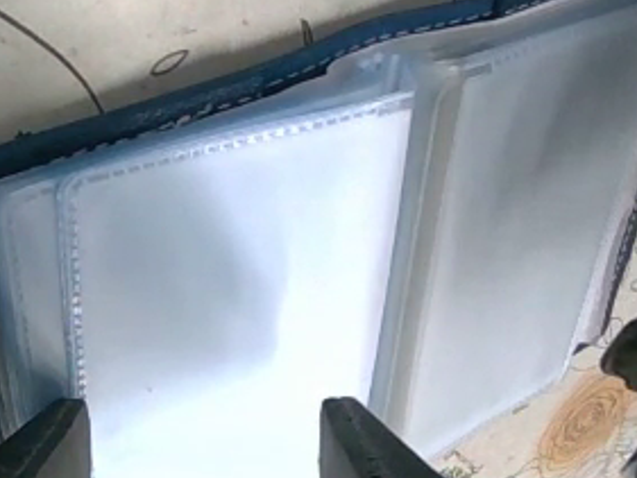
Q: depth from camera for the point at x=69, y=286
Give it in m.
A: 0.129
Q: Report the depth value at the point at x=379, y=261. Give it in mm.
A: 162
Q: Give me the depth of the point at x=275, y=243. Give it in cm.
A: 14.6
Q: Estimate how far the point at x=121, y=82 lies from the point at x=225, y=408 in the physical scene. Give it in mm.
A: 59
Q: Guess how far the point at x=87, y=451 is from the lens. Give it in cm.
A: 13.5
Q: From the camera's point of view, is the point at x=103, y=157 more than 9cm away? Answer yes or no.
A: yes
